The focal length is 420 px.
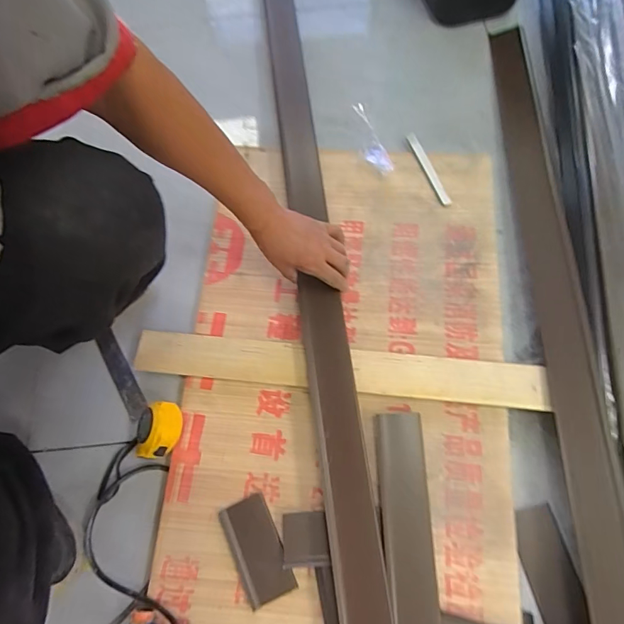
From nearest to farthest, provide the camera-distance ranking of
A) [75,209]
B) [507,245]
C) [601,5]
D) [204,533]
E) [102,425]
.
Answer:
1. [75,209]
2. [204,533]
3. [102,425]
4. [507,245]
5. [601,5]

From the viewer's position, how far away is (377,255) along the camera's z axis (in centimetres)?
64.4

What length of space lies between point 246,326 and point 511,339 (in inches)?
15.09

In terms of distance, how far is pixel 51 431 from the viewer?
1.910 ft

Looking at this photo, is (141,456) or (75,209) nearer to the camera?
(75,209)

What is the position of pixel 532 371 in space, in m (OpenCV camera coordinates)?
(0.294, 0.079, 0.559)

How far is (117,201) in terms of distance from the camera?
1.005 feet

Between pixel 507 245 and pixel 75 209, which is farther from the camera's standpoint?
pixel 507 245

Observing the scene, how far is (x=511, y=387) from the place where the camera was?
1.817 ft

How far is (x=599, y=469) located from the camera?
1.731ft

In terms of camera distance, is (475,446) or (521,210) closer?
(475,446)

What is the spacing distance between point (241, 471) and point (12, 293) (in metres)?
0.355

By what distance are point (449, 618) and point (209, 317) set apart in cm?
48.4

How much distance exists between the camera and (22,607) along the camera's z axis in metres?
0.267

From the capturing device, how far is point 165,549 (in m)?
0.524

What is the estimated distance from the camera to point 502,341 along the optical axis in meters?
0.596

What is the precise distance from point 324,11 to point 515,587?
100.6cm

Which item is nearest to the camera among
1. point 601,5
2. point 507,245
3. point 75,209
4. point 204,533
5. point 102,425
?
point 75,209

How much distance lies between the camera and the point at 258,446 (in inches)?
22.05

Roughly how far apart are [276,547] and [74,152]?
19.00 inches

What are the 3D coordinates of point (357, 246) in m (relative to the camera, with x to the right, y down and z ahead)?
(0.071, -0.102, 0.651)

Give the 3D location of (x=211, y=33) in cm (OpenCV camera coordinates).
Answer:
(-26.7, -74.1, 111.3)

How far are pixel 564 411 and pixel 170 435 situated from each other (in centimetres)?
51.7
